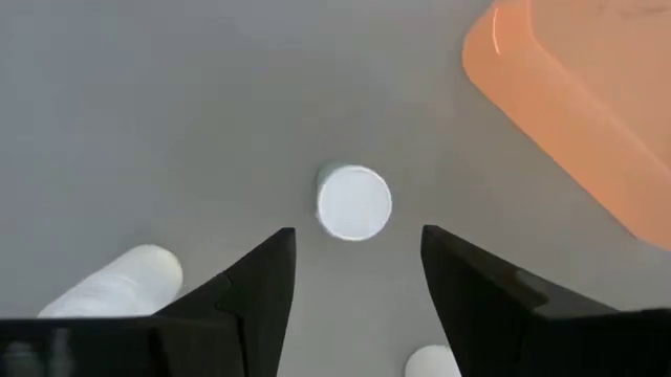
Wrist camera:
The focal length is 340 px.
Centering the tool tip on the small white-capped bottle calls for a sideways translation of 0.4 cm left.
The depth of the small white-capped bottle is 12.4 cm.
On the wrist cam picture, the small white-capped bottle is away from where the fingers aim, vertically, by 0.8 cm up.
